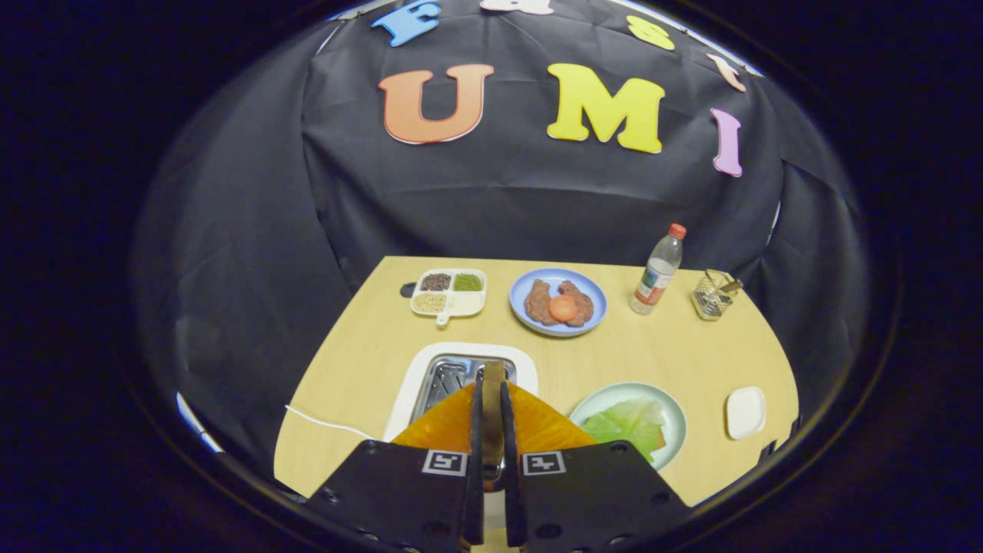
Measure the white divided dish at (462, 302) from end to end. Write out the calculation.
True size ≈ 15.5 cm
Endpoints: (411, 297), (484, 297)
Size in pixels = 484 - 411 = 73 px
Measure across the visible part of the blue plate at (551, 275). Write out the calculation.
True size ≈ 20.7 cm
Endpoints: (509, 294), (606, 310)
Size in pixels = sqrt((606 - 509)^2 + (310 - 294)^2) = 98 px
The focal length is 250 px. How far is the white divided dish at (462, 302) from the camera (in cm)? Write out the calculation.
Depth = focal length * true size / size in pixels = 250 * 15.5 / 73 = 53.1 cm
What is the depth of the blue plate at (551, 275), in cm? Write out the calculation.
Depth = focal length * true size / size in pixels = 250 * 20.7 / 98 = 52.8 cm
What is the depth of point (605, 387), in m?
0.31
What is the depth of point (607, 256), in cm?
76.2
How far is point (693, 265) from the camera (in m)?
0.75
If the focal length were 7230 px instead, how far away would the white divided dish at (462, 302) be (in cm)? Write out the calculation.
Depth = focal length * true size / size in pixels = 7230 * 15.5 / 73 = 1535.1 cm
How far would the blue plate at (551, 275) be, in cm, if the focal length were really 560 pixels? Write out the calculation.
Depth = focal length * true size / size in pixels = 560 * 20.7 / 98 = 118.3 cm
